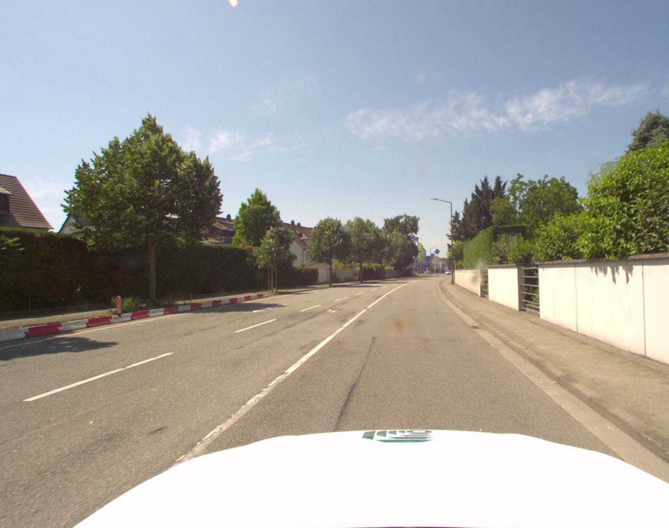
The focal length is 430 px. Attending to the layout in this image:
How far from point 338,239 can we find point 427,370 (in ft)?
126

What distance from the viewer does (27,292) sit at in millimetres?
20698

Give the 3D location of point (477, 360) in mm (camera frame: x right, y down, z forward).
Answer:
(2431, 1611, 6904)

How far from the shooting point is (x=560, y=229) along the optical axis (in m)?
10.2

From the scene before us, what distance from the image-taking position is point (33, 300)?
21070mm

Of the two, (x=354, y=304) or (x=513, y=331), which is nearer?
(x=513, y=331)

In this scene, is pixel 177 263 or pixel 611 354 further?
pixel 177 263

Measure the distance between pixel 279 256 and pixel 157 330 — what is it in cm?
2177

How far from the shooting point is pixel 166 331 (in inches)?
491

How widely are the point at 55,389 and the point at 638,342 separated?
860 cm

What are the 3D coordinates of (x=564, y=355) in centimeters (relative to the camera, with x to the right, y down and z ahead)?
(387, 151, 664)

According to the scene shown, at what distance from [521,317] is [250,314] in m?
9.94

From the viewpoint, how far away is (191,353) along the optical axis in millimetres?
8691

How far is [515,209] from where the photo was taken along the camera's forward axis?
50215mm

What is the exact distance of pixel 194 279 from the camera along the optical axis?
3087cm

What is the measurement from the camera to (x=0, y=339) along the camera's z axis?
1131 centimetres

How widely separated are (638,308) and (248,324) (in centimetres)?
1032

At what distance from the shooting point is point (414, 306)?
17700 mm

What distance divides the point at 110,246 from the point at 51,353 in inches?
481

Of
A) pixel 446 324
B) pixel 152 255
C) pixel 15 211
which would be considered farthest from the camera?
pixel 15 211

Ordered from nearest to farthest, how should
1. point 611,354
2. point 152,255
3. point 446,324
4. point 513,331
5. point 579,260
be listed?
point 611,354, point 579,260, point 513,331, point 446,324, point 152,255

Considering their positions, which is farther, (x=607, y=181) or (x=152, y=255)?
(x=152, y=255)

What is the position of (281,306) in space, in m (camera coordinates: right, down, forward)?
(-2.31, 1.97, 20.39)
